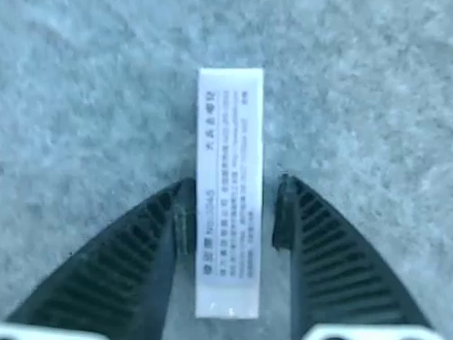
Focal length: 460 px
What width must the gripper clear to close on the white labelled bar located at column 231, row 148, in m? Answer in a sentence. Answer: Width-wise, the white labelled bar located at column 231, row 148 comes in at 0.016 meters.
